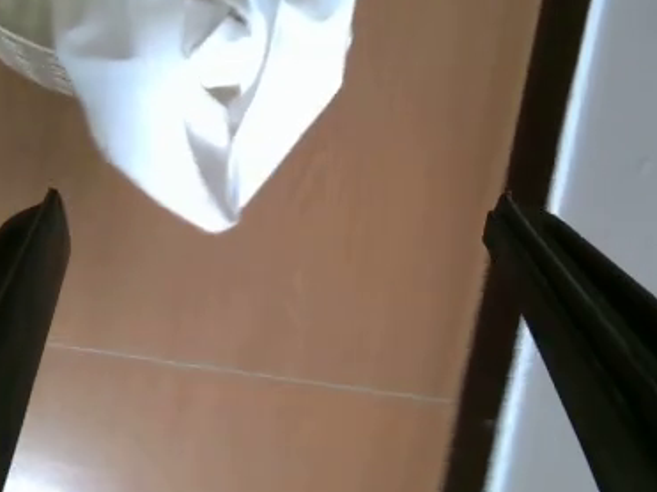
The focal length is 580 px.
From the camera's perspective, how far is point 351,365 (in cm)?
81.2

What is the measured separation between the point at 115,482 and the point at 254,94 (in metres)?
0.552

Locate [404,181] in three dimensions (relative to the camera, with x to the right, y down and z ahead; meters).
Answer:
(0.103, -0.090, 0.830)

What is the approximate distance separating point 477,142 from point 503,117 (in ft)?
0.196

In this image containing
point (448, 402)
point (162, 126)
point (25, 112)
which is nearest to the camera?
point (162, 126)

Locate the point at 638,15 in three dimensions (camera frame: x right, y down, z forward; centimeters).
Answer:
(39.3, -29.7, 79.8)

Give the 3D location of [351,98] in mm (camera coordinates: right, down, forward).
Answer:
(29, -198, 786)

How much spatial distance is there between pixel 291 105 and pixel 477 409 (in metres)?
0.636

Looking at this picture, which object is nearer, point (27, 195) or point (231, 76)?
point (231, 76)

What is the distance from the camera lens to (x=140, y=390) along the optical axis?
695mm

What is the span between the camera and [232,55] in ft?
1.183

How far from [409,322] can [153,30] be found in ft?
1.979

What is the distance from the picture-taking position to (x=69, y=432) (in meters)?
0.662

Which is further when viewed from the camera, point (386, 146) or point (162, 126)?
point (386, 146)

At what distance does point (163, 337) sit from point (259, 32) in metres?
0.457

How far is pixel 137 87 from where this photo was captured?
0.340m

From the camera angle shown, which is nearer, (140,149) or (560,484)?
(140,149)

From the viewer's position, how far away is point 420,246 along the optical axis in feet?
2.777

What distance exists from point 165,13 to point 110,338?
1.482 ft

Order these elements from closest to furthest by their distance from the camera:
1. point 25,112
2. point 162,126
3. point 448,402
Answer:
point 162,126
point 25,112
point 448,402

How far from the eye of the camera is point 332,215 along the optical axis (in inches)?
31.00

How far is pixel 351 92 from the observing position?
30.90 inches

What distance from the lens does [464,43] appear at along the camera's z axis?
2.816 feet
